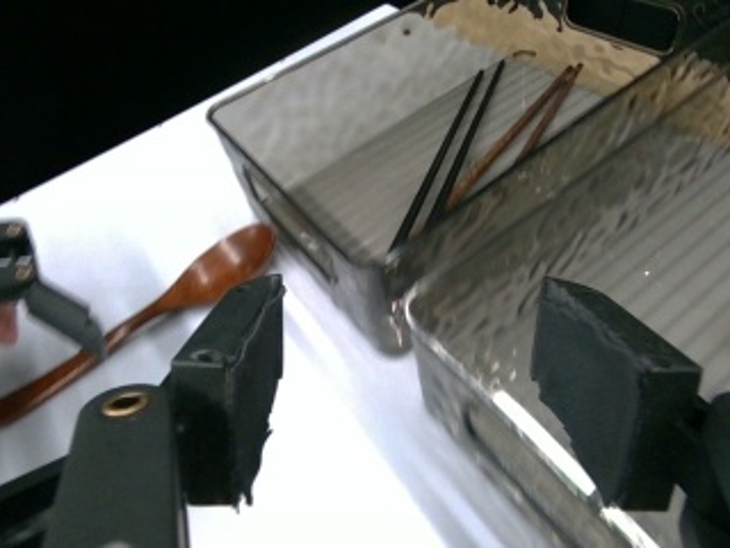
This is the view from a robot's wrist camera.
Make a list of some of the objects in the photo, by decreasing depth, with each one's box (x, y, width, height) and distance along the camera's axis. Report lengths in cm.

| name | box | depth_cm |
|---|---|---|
| brown wooden chopstick | [447, 64, 135, 144] | 36.0 |
| black chopstick | [427, 59, 77, 167] | 30.5 |

